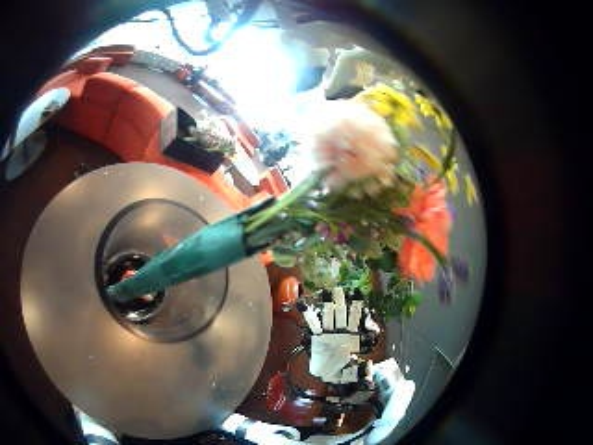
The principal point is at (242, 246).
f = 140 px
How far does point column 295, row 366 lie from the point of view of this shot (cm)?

about 215.3 cm

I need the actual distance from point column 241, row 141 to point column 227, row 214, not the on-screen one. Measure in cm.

about 287.5 cm

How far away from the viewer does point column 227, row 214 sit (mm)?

about 622 mm

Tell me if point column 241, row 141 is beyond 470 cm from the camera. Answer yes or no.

no

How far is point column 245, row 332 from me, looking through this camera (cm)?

about 47.3 cm

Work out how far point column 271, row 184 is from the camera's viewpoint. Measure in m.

about 2.999 m

